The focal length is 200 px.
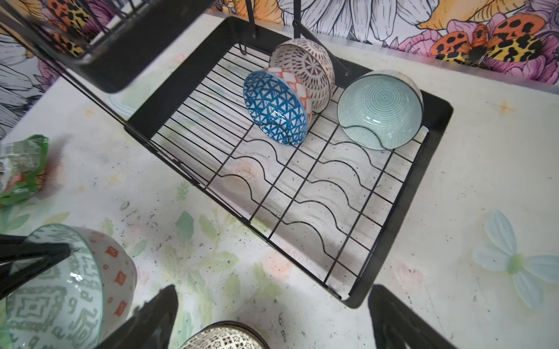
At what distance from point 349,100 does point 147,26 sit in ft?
0.87

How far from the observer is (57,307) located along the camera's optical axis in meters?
0.19

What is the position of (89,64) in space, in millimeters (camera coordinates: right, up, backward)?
(-84, 52, -89)

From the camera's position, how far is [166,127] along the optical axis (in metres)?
0.38

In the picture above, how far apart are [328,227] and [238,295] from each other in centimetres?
15.9

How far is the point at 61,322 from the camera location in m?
0.19

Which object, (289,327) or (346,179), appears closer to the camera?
(289,327)

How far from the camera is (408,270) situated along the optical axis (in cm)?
26.7

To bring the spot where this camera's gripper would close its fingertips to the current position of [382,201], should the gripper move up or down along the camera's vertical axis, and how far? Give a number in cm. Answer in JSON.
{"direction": "up", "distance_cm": 2.7}

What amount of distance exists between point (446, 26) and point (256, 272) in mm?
513

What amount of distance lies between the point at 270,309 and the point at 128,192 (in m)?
0.31

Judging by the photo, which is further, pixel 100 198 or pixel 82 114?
pixel 82 114

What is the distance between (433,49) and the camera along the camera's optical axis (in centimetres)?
38.5

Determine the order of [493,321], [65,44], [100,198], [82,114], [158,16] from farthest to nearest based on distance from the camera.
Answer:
[65,44]
[82,114]
[100,198]
[493,321]
[158,16]

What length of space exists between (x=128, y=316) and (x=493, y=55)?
64.9 cm

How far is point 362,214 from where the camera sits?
280mm

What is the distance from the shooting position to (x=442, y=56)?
389mm

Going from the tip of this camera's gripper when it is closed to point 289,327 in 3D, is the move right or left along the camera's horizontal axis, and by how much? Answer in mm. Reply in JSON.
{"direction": "right", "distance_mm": 21}

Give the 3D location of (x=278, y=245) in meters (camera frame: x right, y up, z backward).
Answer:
(0.007, -0.085, -0.293)

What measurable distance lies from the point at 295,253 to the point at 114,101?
0.48 meters

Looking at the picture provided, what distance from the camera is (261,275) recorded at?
11.18 inches

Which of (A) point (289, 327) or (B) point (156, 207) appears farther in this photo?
(B) point (156, 207)

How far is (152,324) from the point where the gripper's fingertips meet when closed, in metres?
0.05

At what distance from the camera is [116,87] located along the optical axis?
10.1cm

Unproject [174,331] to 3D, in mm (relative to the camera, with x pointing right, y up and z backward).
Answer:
(-139, -192, -274)

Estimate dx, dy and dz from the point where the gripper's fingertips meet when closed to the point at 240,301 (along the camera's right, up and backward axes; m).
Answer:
(-0.047, -0.104, -0.183)

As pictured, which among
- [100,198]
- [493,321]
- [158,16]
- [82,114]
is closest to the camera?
[158,16]
